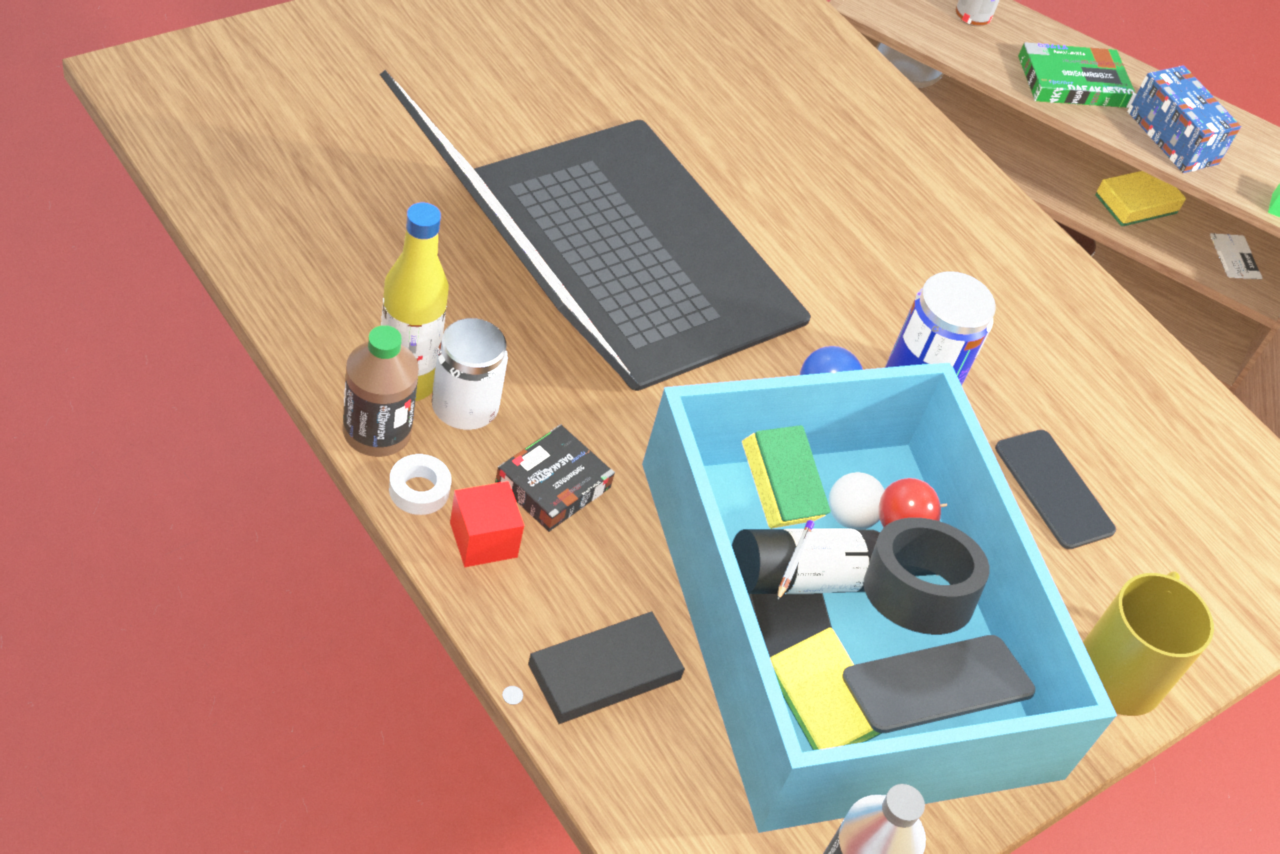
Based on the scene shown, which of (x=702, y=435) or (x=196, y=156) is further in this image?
(x=196, y=156)

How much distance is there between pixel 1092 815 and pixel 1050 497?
0.892 meters

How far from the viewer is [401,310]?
1555mm

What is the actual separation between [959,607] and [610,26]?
958 millimetres

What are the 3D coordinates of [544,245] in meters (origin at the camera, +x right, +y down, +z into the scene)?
(-0.104, -0.197, 1.809)

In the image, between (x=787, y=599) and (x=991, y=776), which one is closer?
(x=991, y=776)

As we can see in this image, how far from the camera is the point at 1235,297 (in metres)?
2.312

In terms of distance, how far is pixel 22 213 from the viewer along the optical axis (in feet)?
9.132

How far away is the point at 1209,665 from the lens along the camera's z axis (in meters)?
1.626

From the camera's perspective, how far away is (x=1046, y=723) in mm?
1406

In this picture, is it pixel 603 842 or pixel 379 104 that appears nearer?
pixel 603 842

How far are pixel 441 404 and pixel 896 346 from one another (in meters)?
0.481

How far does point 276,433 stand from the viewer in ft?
8.503

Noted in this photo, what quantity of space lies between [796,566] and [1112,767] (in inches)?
13.66

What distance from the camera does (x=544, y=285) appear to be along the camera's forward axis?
5.018ft

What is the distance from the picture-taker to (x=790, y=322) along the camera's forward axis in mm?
1801

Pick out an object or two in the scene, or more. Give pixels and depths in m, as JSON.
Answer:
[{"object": "box", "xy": [605, 667], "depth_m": 1.480}, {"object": "coin", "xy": [512, 695], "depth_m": 1.468}]

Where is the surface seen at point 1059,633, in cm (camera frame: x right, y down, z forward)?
(37.3, 18.4, 147.8)
